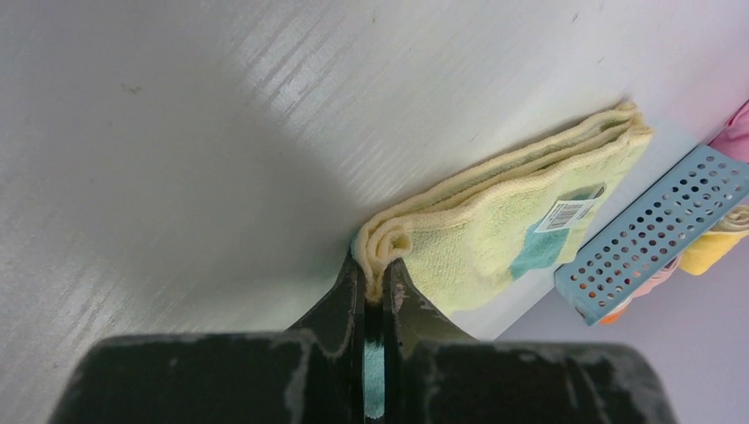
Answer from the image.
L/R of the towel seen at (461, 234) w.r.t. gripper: right
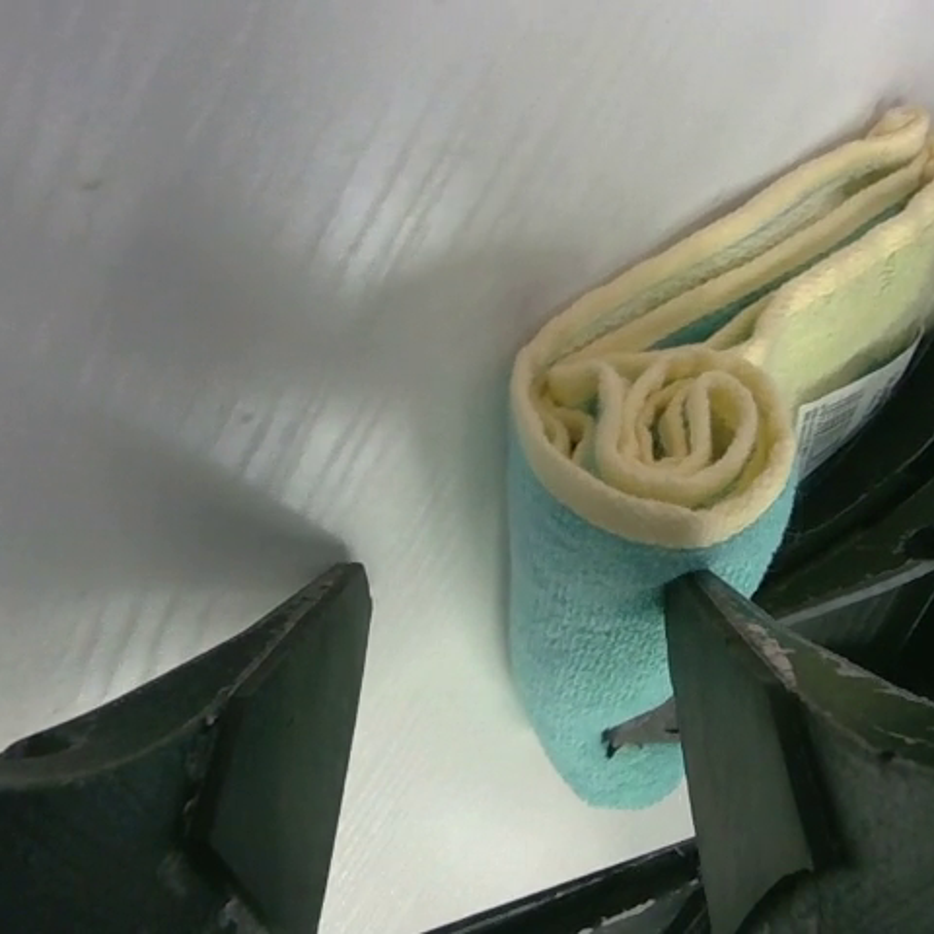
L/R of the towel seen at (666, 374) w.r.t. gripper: right
